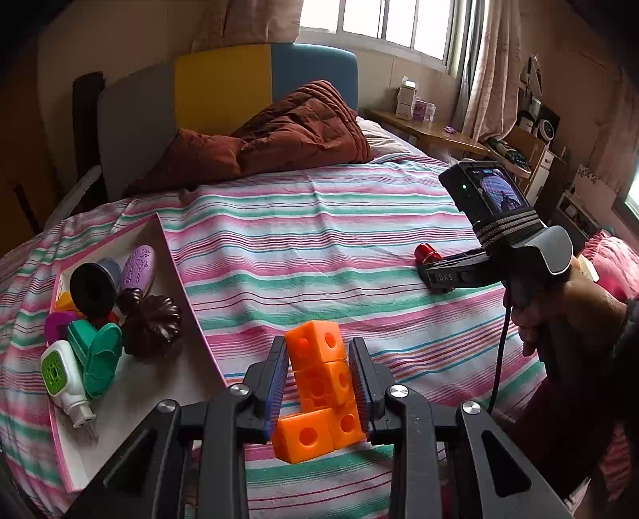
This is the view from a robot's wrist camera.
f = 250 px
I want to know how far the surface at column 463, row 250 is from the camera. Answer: 33.2 cm
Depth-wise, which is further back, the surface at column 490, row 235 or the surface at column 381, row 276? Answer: the surface at column 381, row 276
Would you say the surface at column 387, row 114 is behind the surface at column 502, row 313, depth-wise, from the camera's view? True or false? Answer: true
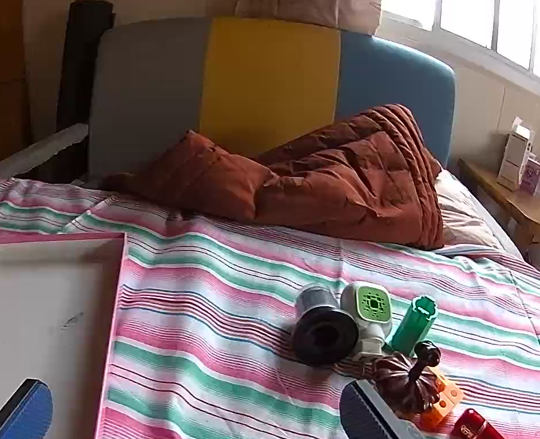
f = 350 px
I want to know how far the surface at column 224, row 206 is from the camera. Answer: 46.7 cm
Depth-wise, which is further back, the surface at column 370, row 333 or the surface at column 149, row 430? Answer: the surface at column 370, row 333
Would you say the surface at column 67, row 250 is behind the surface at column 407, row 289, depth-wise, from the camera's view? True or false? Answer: false
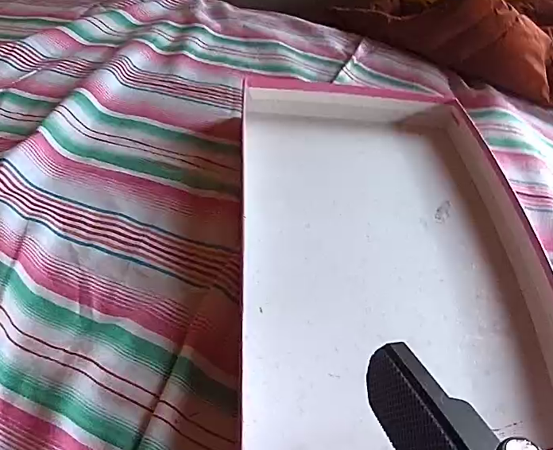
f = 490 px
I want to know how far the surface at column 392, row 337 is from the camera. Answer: 25.7 cm
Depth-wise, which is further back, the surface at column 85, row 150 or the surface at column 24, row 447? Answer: the surface at column 85, row 150
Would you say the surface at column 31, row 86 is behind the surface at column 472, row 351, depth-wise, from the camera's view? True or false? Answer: true
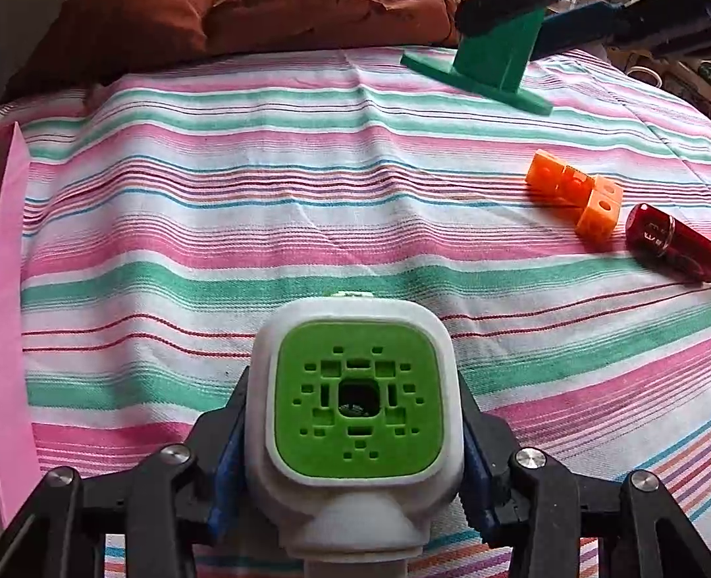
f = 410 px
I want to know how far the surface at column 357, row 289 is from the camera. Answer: 15.6 cm
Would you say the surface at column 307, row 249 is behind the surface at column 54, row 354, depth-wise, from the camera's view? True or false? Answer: true
